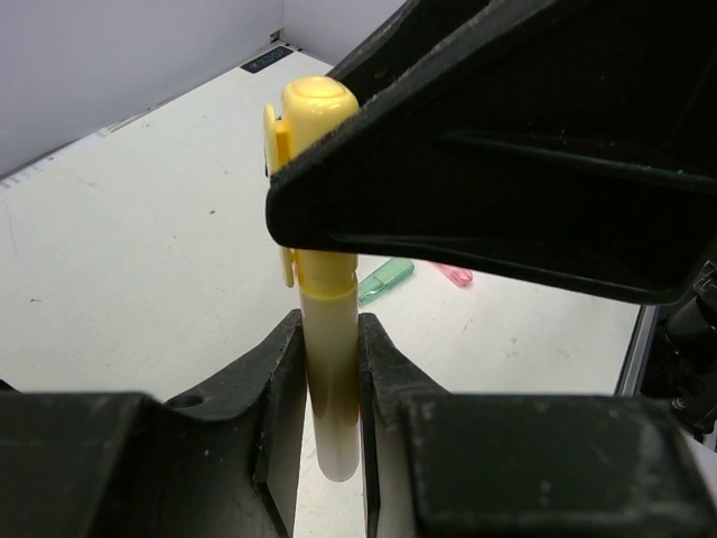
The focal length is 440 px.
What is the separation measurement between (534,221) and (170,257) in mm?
470

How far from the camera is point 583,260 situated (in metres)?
0.088

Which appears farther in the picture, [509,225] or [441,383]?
[441,383]

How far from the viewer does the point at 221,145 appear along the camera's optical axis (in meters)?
0.616

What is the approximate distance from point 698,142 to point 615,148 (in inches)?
0.53

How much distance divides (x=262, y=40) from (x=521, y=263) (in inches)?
34.56

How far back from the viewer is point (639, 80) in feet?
0.230

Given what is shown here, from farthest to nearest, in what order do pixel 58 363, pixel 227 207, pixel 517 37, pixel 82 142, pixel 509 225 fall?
1. pixel 82 142
2. pixel 227 207
3. pixel 58 363
4. pixel 509 225
5. pixel 517 37

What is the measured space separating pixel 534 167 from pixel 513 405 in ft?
0.183

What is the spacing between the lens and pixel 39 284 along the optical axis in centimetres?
45.5

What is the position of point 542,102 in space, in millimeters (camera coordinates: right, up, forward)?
(32, 28, 72)

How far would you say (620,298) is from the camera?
0.086 metres

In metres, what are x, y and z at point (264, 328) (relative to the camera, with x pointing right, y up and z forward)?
(-0.087, -0.057, 0.448)

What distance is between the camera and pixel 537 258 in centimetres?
8.7

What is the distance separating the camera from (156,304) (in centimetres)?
45.4

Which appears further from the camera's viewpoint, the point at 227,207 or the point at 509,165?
the point at 227,207

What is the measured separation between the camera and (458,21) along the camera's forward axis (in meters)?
0.098
